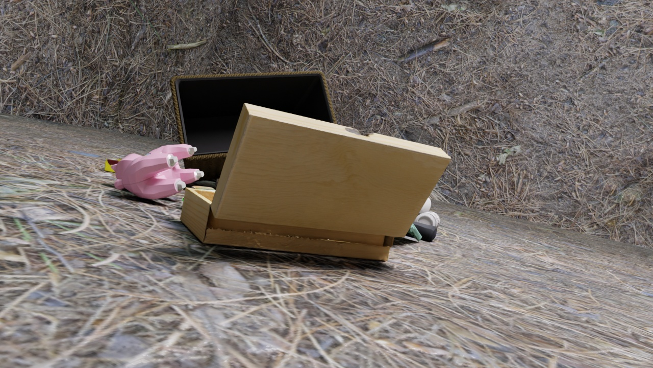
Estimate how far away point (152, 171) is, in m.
0.693
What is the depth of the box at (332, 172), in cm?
55.8
